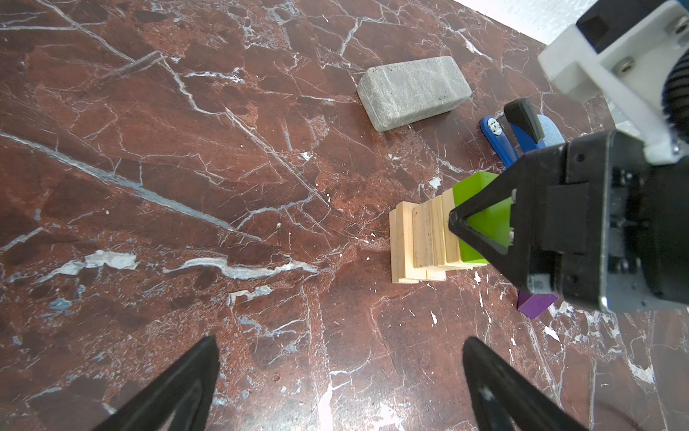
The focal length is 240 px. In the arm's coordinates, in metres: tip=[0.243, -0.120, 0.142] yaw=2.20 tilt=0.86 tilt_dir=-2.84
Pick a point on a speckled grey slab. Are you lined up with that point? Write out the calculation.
Speckled grey slab: at (407, 92)
Where the gripper would land if it went straight down: (287, 327)
Gap right in the picture: about 0.124 m
Gap up in the picture: about 0.249 m
Picture right, in the arm's axes = (cos(yaw), sin(yaw)) = (cos(2.20), sin(2.20)) = (-0.589, 0.808)
Picture up, in the arm's axes = (-sin(yaw), cos(yaw)) = (-0.808, -0.589)
Move = gap right * picture right + gap up * picture up = 0.124 * (-0.589, 0.808) + 0.249 * (-0.808, -0.589) = (-0.274, -0.046) m
Goal = tip + move = (0.243, -0.120) + (-0.274, -0.046) = (-0.031, -0.166) m
Distance to move = sqrt((-0.274)^2 + (-0.046)^2) = 0.278 m
Lined up (within 0.02 m)? 0.278 >= 0.02, so no
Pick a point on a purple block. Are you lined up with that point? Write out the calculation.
Purple block: at (532, 304)
Where the gripper would land if it went straight down: (287, 327)
Gap right in the picture: about 0.303 m
Gap up in the picture: about 0.016 m
Picture right, in the arm's axes = (cos(yaw), sin(yaw)) = (cos(2.20), sin(2.20)) = (-0.589, 0.808)
Picture up, in the arm's axes = (-sin(yaw), cos(yaw)) = (-0.808, -0.589)
Move = gap right * picture right + gap up * picture up = 0.303 * (-0.589, 0.808) + 0.016 * (-0.808, -0.589) = (-0.191, 0.235) m
Goal = tip + move = (0.243, -0.120) + (-0.191, 0.235) = (0.052, 0.115) m
Distance to move = sqrt((-0.191)^2 + 0.235^2) = 0.303 m
Lined up (within 0.02 m)? 0.303 >= 0.02, so no
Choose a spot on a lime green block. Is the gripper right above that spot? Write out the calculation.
Lime green block: at (489, 222)
Where the gripper would land if it went straight down: (287, 327)
Gap right in the picture: about 0.124 m
Gap up in the picture: about 0.070 m
Picture right, in the arm's axes = (cos(yaw), sin(yaw)) = (cos(2.20), sin(2.20)) = (-0.589, 0.808)
Picture up, in the arm's axes = (-sin(yaw), cos(yaw)) = (-0.808, -0.589)
Move = gap right * picture right + gap up * picture up = 0.124 * (-0.589, 0.808) + 0.070 * (-0.808, -0.589) = (-0.130, 0.059) m
Goal = tip + move = (0.243, -0.120) + (-0.130, 0.059) = (0.113, -0.061) m
Distance to move = sqrt((-0.130)^2 + 0.059^2) = 0.143 m
Lined up (within 0.02 m)? 0.143 >= 0.02, so no
